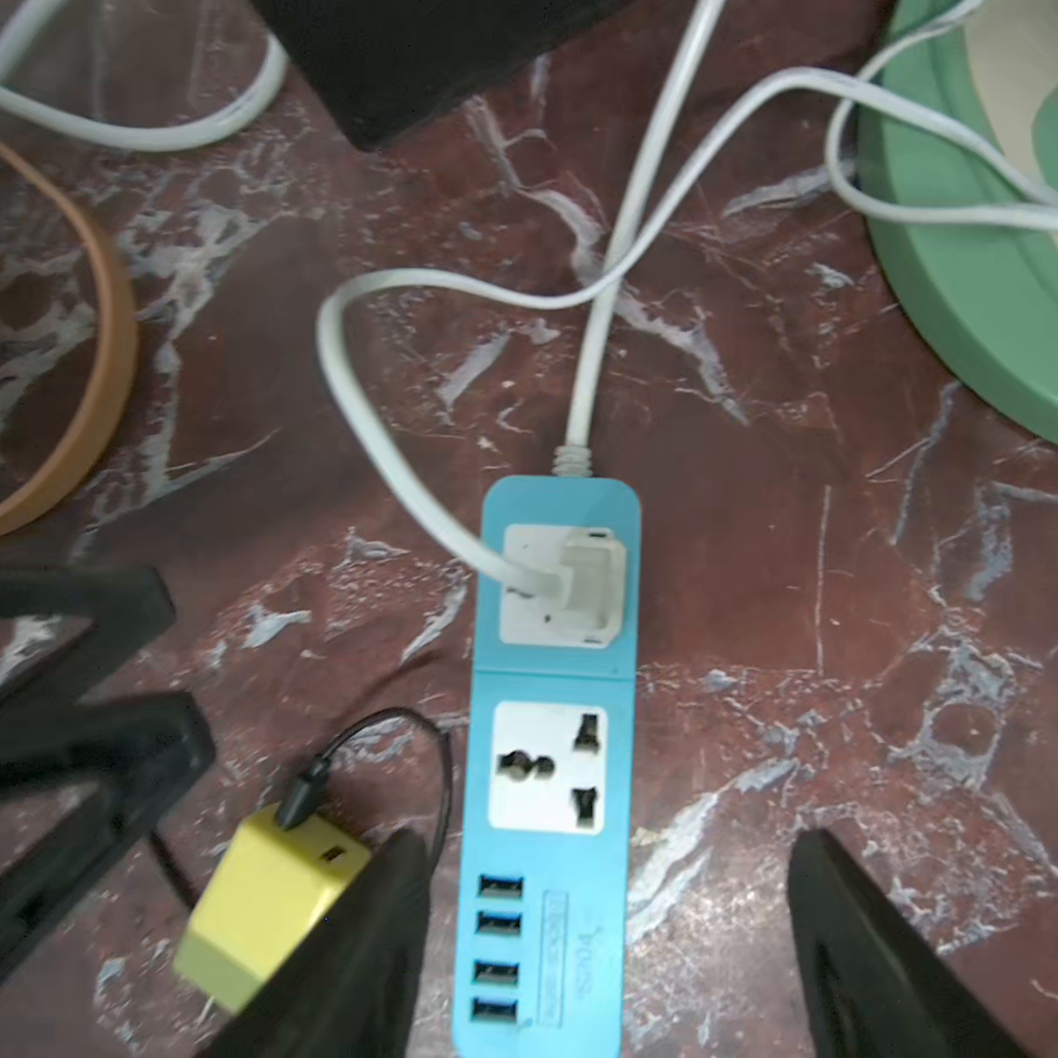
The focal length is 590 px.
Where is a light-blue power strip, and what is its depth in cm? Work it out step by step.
Location: (541, 931)
Endpoints: (467, 765), (630, 772)
Span in pixels = sqrt((630 - 467)^2 + (772 - 765)^2) = 163 px
True span: about 4.8 cm
Distance = focal length * true span / span in pixels = 590 * 4.8 / 163 = 17.4 cm
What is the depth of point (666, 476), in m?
0.212
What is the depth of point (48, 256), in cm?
23.4
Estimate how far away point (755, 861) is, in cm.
19.8
